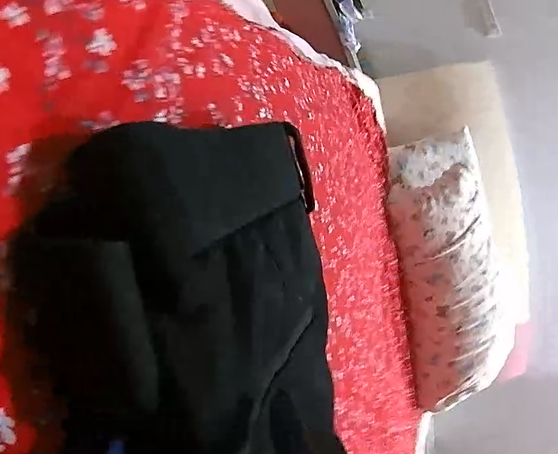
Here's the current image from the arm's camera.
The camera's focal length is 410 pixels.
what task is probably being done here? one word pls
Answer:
Folding
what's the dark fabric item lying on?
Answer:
It's lying on a red sheet with a small floral pattern.
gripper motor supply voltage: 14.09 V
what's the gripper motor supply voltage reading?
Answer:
The gripper motor supply voltage reads 14.09 V.
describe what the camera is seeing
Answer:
A black garment, likely pants, lies on a red floral bedspread, with a light patterned pillow by the headboard and a pale wall behind.
From the camera's point of view, which is nearer: the floral pillow at (448, 266) or the pants at (210, 279)?
Answer:
The pants.
